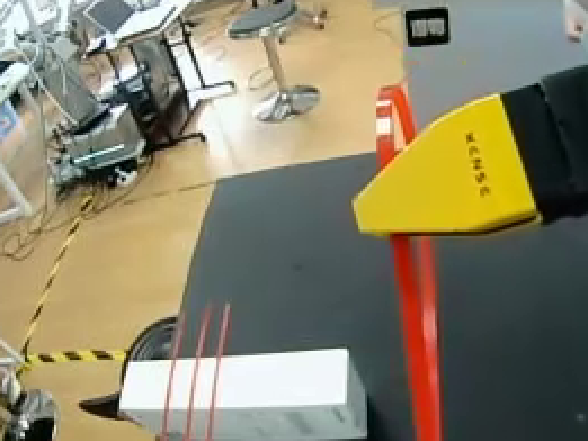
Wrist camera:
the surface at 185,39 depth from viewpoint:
2.889 meters
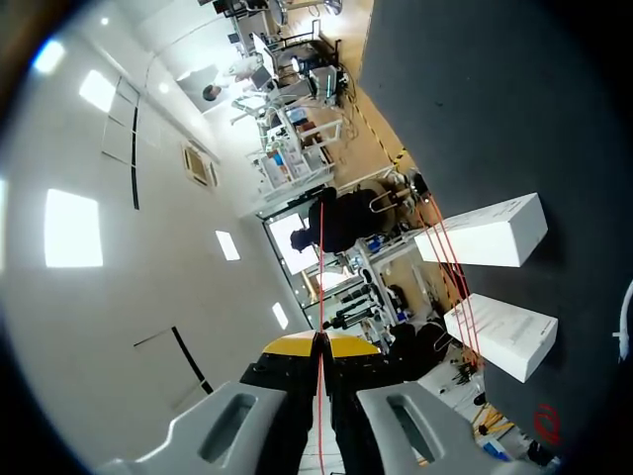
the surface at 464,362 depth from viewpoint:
1.896 meters
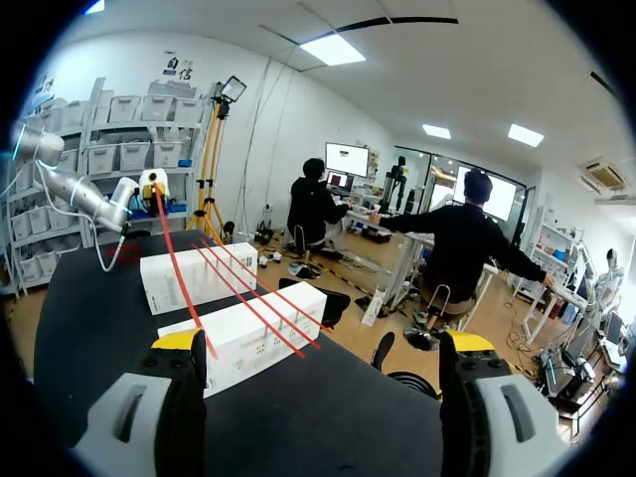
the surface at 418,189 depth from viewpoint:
5.158 meters
